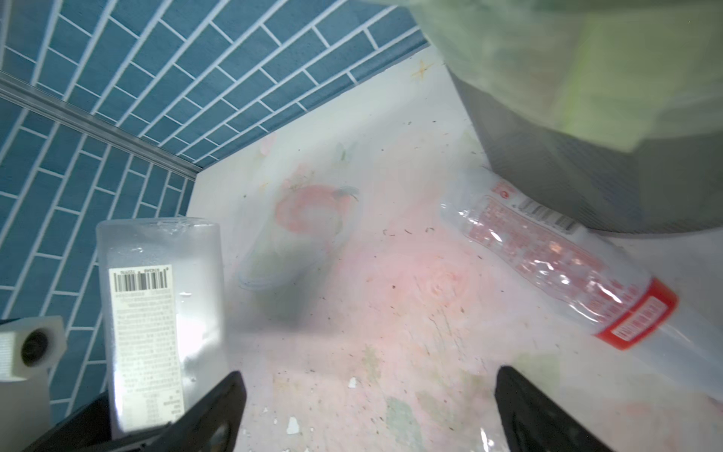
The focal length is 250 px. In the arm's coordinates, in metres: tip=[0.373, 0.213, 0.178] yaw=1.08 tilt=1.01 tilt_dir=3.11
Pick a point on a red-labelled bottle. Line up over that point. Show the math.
Red-labelled bottle: at (567, 266)
Going straight down, the gripper lands at: (474, 363)
Gap right in the image ≈ 0.076 m
Gap up in the image ≈ 0.054 m
Image right, in the arm's axes = (cos(yaw), sin(yaw)) = (cos(1.08), sin(1.08)) = (0.471, 0.882)
Image up, in the arm's axes = (-sin(yaw), cos(yaw)) = (-0.882, 0.471)
Move = gap right × image right + gap up × image up = 0.076 × (0.471, 0.882) + 0.054 × (-0.882, 0.471) = (-0.012, 0.092) m
Goal = tip + move = (0.373, 0.213) + (-0.012, 0.092) = (0.361, 0.305) m
Length of the move = √((-0.012)² + 0.092²) = 0.093 m
Already lined up (within 0.02 m)? 0.093 ≥ 0.02, so no
